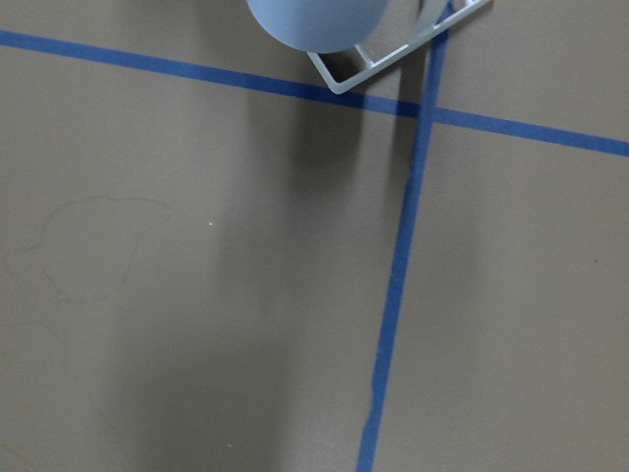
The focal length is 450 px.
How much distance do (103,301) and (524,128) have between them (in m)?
0.295

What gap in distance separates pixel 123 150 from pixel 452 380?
25.8 centimetres

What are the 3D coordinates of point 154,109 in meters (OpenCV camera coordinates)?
(-0.105, -0.082, 0.296)

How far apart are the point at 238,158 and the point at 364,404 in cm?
17.7

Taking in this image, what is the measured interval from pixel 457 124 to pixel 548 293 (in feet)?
0.409

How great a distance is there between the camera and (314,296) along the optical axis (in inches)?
11.43

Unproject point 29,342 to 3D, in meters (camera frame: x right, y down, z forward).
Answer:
(-0.180, 0.068, 0.286)

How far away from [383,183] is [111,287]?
187 mm

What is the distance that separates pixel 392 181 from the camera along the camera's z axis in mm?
296

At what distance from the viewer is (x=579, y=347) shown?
0.291 m

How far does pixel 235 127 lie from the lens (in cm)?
29.6

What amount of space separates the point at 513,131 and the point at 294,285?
0.577ft

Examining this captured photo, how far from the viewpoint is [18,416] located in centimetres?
28.3

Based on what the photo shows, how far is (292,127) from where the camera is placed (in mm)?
297

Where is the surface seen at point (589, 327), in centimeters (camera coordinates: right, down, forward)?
(17.7, 6.0, 29.2)

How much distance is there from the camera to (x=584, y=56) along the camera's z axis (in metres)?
0.303

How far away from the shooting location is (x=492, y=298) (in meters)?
0.292

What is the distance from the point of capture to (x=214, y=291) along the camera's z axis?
289 millimetres
